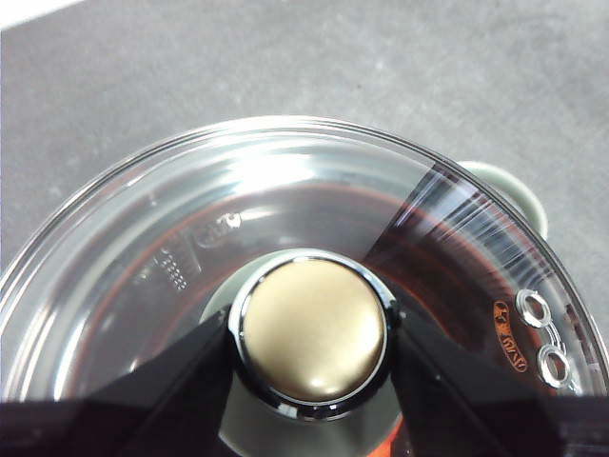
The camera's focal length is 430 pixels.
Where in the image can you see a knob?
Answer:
(311, 328)
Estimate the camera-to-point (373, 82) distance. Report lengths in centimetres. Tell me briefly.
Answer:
Depth: 44.8 centimeters.
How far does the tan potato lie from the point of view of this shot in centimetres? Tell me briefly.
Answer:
I can't see the tan potato here.
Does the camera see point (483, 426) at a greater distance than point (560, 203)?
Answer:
No
